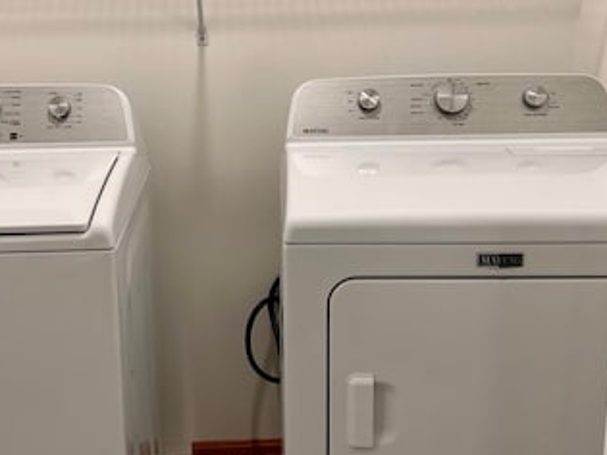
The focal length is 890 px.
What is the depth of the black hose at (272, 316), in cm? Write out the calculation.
Endpoints: (276, 277), (276, 385)
Actual span: about 30.1 cm
Span in pixels = 385 - 277 = 108 px
Distance from the camera = focal length * actual span / span in pixels = 890 * 30.1 / 108 = 248.0 cm
